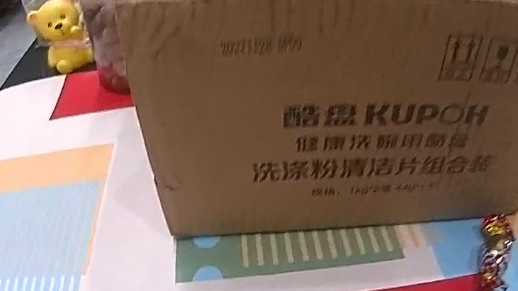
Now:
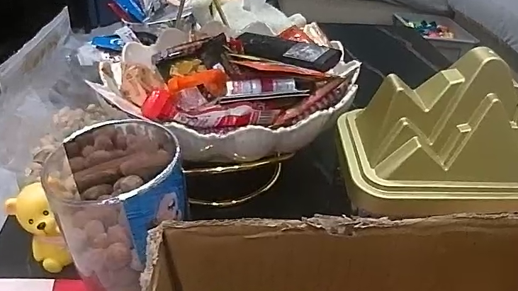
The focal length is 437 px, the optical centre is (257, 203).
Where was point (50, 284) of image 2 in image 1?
[63, 78]
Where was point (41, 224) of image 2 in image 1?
[58, 24]
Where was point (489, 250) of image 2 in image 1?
out of view
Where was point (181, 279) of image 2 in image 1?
out of view
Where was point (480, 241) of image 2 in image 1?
out of view
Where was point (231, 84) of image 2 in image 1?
out of view
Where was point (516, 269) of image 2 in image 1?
out of view
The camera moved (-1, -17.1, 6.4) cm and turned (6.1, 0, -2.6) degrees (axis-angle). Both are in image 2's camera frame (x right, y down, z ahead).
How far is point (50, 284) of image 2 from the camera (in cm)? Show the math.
In image 1: (63, 78)
Lens distortion: too large to triangulate
Depth by eye ≈ 36.7 cm
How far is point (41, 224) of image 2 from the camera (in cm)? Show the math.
In image 1: (58, 24)
Lens distortion: too large to triangulate
Depth by eye ≈ 35.1 cm
